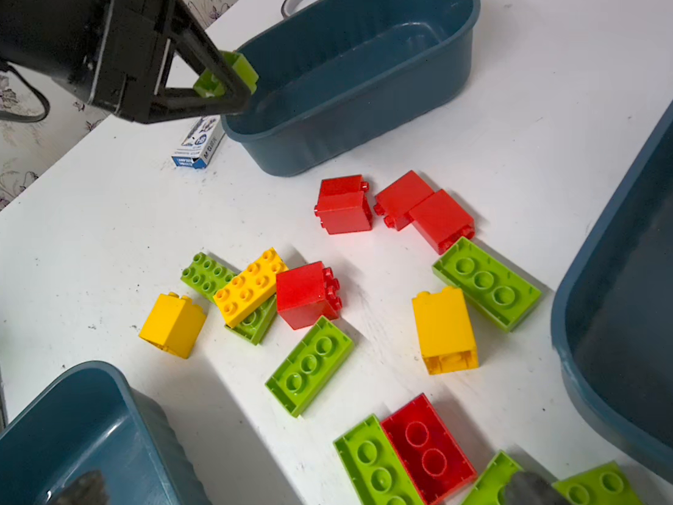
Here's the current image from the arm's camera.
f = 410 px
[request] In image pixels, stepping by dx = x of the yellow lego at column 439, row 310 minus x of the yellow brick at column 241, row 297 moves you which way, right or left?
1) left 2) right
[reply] 2
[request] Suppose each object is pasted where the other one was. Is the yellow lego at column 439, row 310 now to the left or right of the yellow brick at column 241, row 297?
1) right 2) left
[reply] 2
